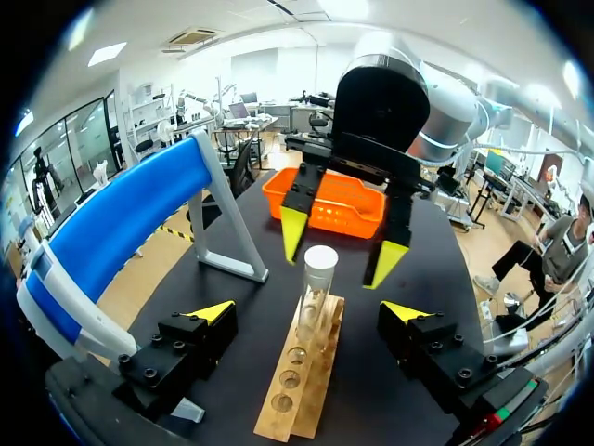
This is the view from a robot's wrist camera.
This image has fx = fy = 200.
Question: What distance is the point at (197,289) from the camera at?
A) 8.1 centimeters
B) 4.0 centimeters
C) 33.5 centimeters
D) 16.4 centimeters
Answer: C) 33.5 centimeters

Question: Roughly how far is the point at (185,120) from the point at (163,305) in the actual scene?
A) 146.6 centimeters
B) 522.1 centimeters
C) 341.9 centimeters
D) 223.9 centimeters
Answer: B) 522.1 centimeters

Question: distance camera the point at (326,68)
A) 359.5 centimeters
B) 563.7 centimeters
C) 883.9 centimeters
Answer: A) 359.5 centimeters

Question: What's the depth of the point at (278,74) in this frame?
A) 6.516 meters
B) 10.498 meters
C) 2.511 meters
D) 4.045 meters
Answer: D) 4.045 meters

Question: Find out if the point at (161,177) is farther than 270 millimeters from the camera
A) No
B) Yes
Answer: A) No

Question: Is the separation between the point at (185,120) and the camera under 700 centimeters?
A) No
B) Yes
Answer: B) Yes

